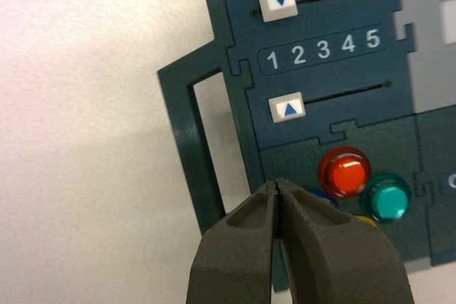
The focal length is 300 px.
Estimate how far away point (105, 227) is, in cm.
27.4
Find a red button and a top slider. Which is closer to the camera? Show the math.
Red button: pixel (343, 172), depth ≈ 17.8 cm
Top slider: pixel (279, 5), depth ≈ 15.4 cm
Depths: 15.4 < 17.8
Answer: top slider
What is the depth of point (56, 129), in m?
0.257
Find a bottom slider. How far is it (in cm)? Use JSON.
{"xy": [286, 107], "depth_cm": 16.9}
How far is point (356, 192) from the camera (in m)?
0.182
